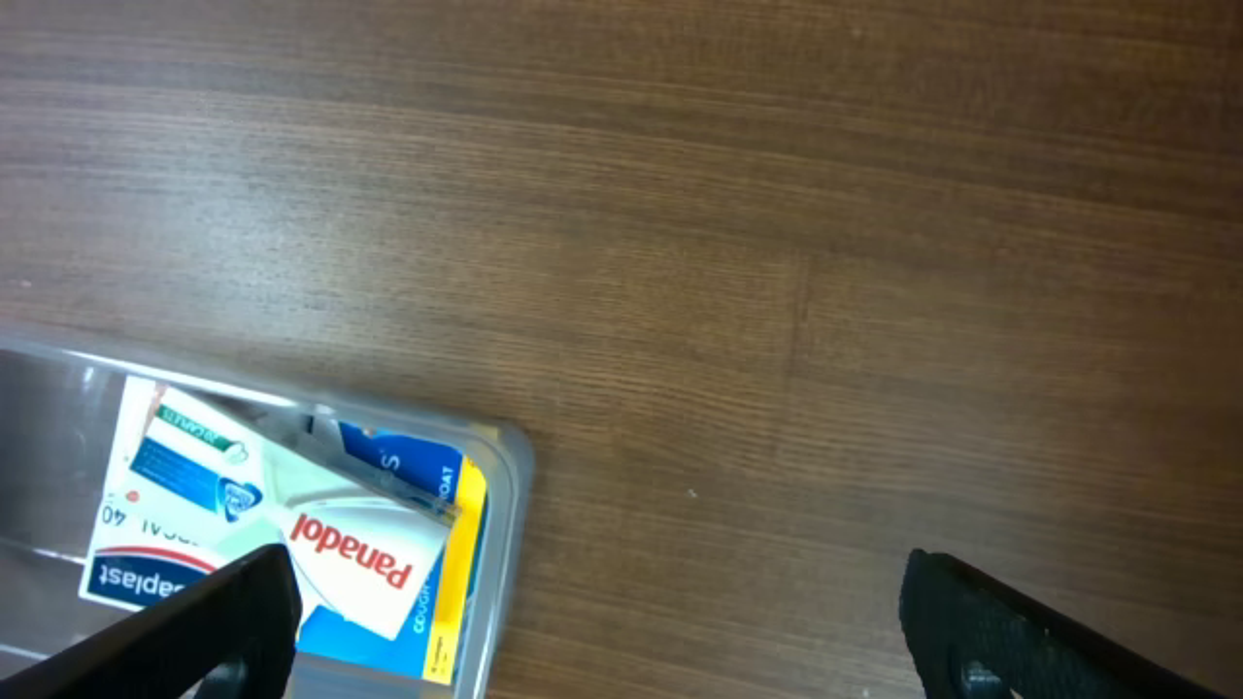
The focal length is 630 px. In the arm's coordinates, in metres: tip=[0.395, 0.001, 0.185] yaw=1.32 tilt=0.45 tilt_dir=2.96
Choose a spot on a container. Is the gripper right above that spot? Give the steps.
Container: at (67, 367)
Going straight down, the gripper lands at: (631, 431)
Error right in the image ≈ -0.280 m
Error up in the image ≈ 0.025 m
Image right, in the arm's axes = (cos(yaw), sin(yaw)) = (cos(1.32), sin(1.32)) = (0.248, 0.969)
Image up, in the arm's axes = (-sin(yaw), cos(yaw)) = (-0.969, 0.248)
Move = error right * image right + error up * image up = -0.280 * (0.248, 0.969) + 0.025 * (-0.969, 0.248) = (-0.094, -0.265) m
New position = tip + move = (0.395, 0.001) + (-0.094, -0.265) = (0.301, -0.264) m
Distance to move = sqrt((-0.094)^2 + (-0.265)^2) = 0.281 m
Lined up (within 0.02 m)? 0.281 >= 0.02, so no
